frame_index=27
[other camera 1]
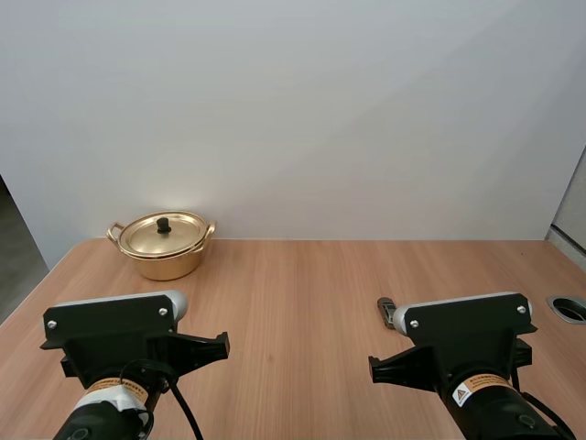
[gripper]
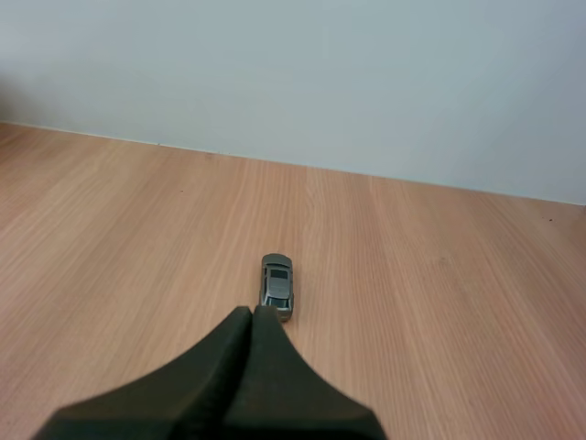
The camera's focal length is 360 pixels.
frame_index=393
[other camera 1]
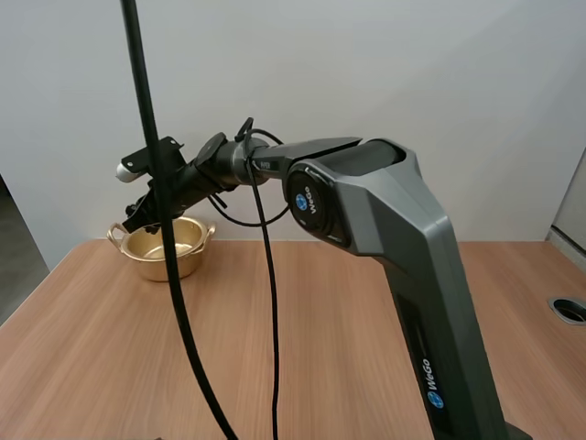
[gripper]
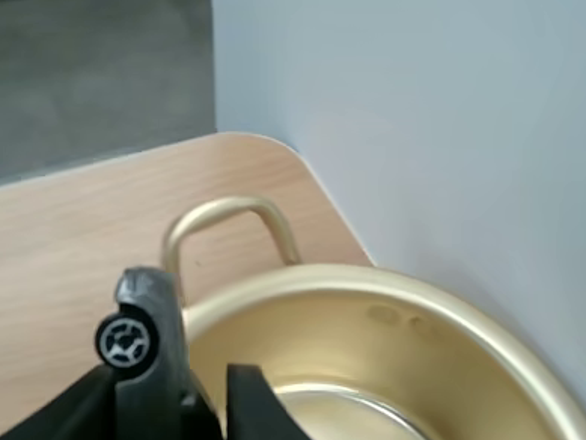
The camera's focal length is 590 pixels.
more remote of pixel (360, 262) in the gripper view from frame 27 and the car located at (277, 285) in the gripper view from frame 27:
Pixel (360, 262) in the gripper view from frame 27
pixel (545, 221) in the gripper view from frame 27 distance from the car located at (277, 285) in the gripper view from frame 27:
15.3 inches
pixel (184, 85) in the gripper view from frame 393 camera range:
61.1 inches
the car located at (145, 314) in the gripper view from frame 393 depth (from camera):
3.8 inches
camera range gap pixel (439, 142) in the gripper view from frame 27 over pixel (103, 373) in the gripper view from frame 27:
9.6 inches
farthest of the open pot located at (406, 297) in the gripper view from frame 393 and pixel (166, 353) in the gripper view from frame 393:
The open pot located at (406, 297) in the gripper view from frame 393
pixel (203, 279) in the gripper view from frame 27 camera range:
11.6 inches
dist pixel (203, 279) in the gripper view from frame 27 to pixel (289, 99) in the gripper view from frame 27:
10.0 inches
